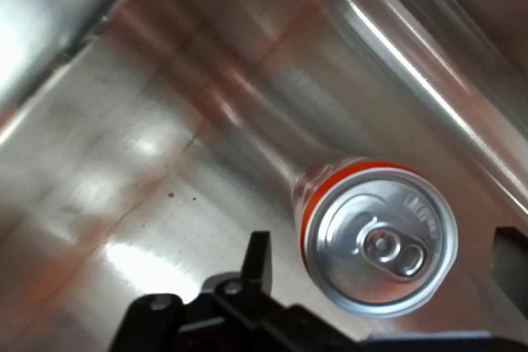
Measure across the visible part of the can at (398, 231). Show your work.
Physical size ≈ 5.5 cm
Edge pixels: (300, 249), (455, 222)
Apparent size = √((455 - 300)² + (249 - 222)²) = 157 px
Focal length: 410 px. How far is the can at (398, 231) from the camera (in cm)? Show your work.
Distance from the camera = focal length × physical size / apparent size = 410 × 5.5 / 157 = 14.4 cm
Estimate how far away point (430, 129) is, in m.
0.228
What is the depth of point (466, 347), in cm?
9.1
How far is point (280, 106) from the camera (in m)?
0.227
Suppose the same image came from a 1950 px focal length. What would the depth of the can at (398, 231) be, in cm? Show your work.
Distance from the camera = focal length × physical size / apparent size = 1950 × 5.5 / 157 = 68.3 cm
